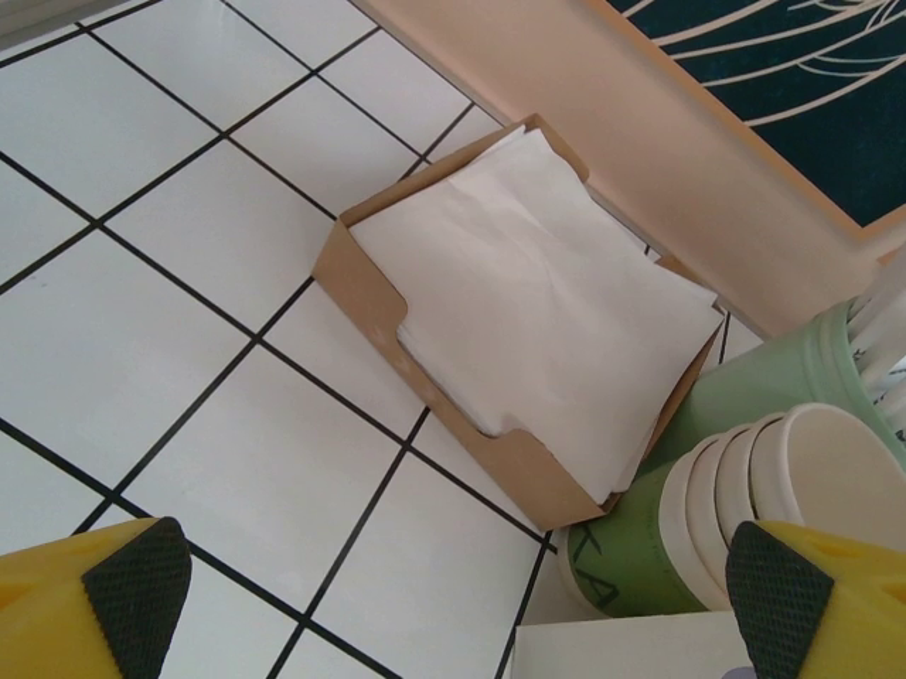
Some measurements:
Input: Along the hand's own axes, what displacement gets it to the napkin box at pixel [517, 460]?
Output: 0.033 meters right / 0.117 meters down / 0.171 meters forward
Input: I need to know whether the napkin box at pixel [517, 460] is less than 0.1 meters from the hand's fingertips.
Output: no
